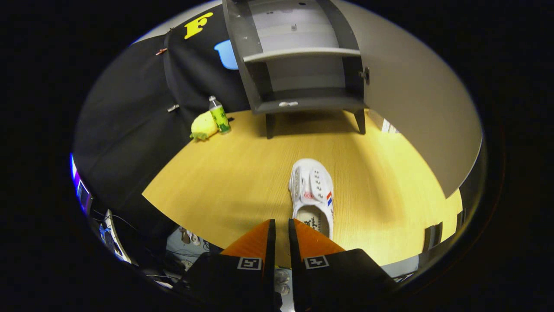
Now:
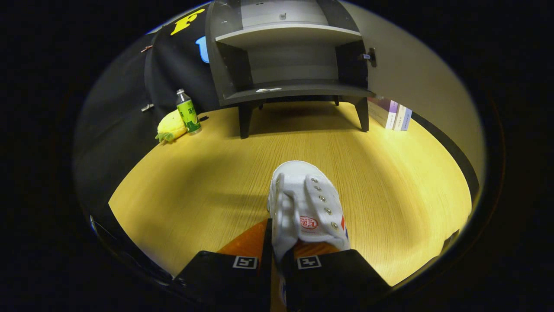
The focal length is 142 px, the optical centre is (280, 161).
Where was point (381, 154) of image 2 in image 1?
[371, 153]
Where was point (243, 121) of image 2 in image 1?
[269, 126]
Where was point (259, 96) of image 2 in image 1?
[282, 109]
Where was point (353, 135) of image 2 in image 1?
[352, 138]
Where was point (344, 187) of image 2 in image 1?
[338, 175]
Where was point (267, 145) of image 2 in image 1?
[287, 145]
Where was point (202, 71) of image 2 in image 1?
[224, 76]
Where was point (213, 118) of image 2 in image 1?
[239, 120]
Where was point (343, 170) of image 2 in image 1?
[340, 163]
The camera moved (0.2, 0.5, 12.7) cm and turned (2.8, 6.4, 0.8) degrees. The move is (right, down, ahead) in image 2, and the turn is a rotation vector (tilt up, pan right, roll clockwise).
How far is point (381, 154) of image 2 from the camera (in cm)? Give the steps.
Same point in image 1: (371, 153)
Lens distortion: too large to triangulate
Depth ≈ 25.8 cm
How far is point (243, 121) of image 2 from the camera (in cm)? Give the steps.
Same point in image 1: (269, 126)
Lens distortion: too large to triangulate
Depth ≈ 35.2 cm
